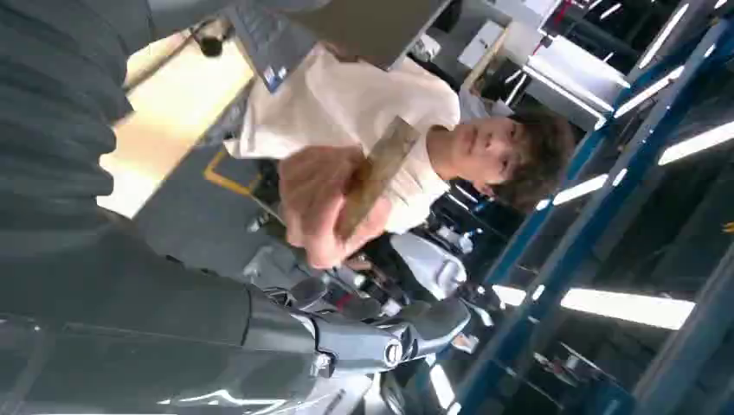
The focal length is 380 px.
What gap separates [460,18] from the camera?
2705mm

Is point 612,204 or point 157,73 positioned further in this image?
point 612,204

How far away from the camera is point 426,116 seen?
2.548 ft

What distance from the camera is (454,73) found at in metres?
2.687

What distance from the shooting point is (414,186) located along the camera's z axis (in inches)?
31.17

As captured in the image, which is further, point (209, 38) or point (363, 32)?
point (209, 38)

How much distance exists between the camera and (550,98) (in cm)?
514.3

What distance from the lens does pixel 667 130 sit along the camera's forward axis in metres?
3.703

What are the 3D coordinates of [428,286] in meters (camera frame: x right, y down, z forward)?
(0.305, 0.387, 1.901)

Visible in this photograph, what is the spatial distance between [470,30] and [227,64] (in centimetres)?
259.5

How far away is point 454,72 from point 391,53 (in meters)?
2.612

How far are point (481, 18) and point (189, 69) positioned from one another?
2.693 m

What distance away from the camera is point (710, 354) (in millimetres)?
1772

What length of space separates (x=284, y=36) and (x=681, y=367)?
7.414 ft

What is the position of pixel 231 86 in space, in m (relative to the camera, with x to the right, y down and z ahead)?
(-0.205, -0.186, 0.561)

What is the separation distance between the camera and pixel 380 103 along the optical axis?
0.776 metres

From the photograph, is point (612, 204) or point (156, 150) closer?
point (156, 150)

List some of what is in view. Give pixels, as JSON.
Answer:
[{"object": "card", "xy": [378, 173]}]
